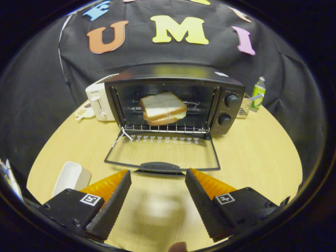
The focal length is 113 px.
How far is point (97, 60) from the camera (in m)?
0.53
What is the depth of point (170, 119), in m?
0.26
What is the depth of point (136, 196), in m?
0.19
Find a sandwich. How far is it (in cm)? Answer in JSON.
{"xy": [163, 108], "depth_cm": 26.2}
